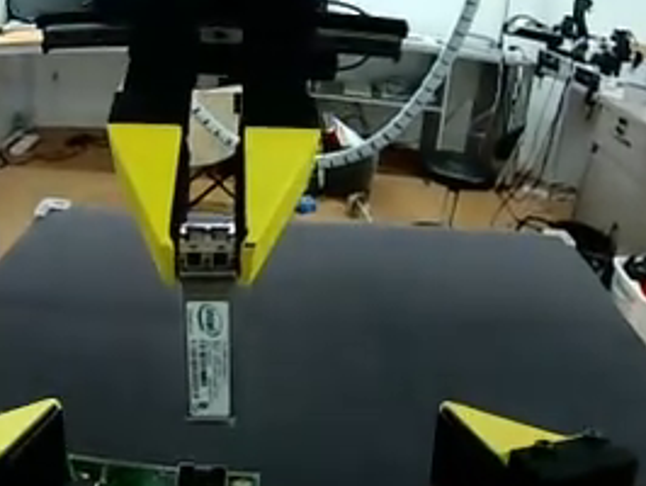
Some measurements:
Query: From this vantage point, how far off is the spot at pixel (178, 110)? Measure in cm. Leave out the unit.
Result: 13.7
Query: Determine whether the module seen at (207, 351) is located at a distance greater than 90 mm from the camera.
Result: Yes
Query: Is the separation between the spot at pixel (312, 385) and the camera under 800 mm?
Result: Yes
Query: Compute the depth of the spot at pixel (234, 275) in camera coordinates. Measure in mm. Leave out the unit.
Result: 122
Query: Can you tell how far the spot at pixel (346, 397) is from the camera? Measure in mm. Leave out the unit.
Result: 381
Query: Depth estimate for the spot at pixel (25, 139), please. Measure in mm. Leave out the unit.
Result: 2704
